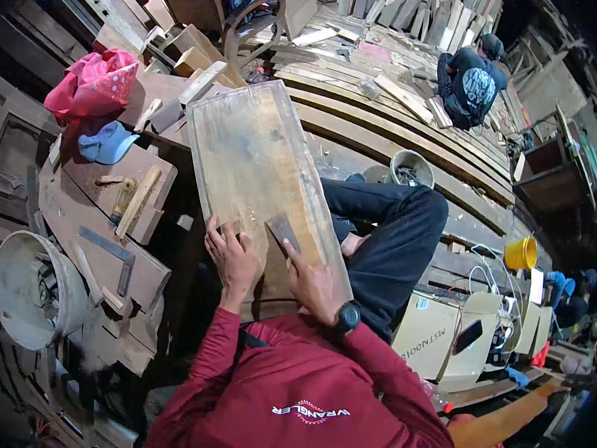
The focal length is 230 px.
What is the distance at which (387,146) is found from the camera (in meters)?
1.38

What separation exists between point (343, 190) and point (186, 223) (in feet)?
1.69

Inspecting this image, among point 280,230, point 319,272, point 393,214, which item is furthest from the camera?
point 393,214

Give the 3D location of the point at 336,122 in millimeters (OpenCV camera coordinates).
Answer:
(252, -654, 1370)

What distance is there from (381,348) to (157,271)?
1.669ft

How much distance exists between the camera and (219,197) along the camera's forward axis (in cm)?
48.8

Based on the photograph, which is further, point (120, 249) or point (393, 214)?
point (393, 214)

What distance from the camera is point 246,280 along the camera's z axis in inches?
17.25

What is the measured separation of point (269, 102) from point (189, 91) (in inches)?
9.86

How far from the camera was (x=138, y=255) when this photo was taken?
0.45 metres

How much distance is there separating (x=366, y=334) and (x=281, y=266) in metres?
0.23

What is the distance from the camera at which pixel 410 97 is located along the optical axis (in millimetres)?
1352

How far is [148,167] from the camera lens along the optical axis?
1.620ft

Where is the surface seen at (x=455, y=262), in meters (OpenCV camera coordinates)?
(0.704, 0.174, 0.834)

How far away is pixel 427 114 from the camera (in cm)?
135.8

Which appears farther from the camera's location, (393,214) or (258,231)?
(393,214)

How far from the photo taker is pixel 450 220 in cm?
140.2

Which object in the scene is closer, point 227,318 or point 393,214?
point 227,318

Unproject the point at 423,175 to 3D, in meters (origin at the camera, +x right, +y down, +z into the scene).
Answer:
(0.764, -0.289, 1.223)

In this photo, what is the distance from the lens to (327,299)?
0.40m

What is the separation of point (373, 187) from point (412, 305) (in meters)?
0.37

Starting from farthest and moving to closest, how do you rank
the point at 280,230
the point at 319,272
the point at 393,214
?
1. the point at 393,214
2. the point at 280,230
3. the point at 319,272

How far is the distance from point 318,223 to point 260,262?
0.15 meters
